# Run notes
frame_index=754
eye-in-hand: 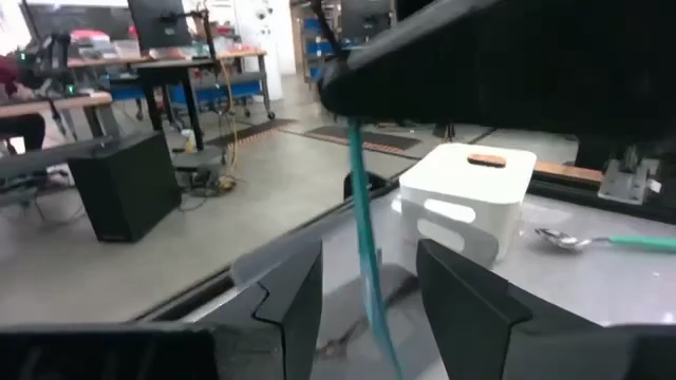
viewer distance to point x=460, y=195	37.3 centimetres
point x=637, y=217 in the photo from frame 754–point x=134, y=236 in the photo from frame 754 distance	239.5 centimetres
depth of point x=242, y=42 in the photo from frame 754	557.1 centimetres
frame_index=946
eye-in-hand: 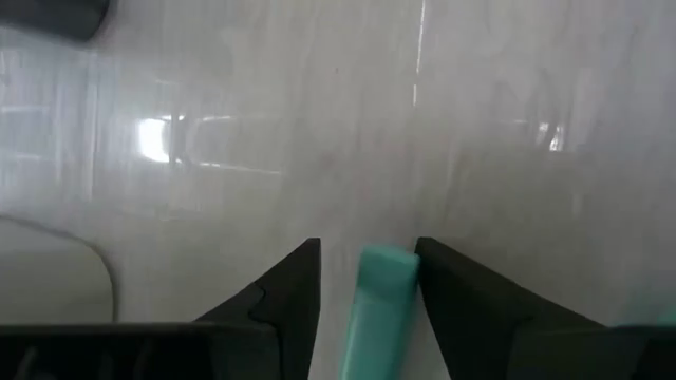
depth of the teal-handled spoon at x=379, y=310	9.1 centimetres
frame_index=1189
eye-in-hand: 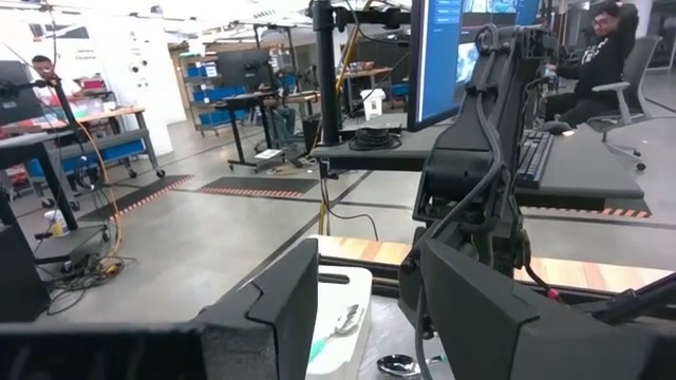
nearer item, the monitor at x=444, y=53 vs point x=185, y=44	The monitor at x=444, y=53
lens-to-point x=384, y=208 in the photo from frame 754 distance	37.7 centimetres
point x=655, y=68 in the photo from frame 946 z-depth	7.6 centimetres
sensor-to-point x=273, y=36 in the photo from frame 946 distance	10.8 centimetres
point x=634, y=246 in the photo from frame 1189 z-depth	205.4 centimetres
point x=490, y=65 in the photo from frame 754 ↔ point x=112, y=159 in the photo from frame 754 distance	233.9 centimetres
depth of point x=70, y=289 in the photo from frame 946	13.1 centimetres
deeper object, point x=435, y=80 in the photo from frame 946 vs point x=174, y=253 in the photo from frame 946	Point x=174, y=253 in the photo from frame 946
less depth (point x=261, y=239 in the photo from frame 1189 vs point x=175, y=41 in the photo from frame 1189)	Point x=261, y=239 in the photo from frame 1189
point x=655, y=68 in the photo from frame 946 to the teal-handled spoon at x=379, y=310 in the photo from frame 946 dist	8.6 centimetres
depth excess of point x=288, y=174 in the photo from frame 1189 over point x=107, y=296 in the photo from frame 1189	191.0 centimetres
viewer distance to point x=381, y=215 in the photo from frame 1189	287.7 centimetres
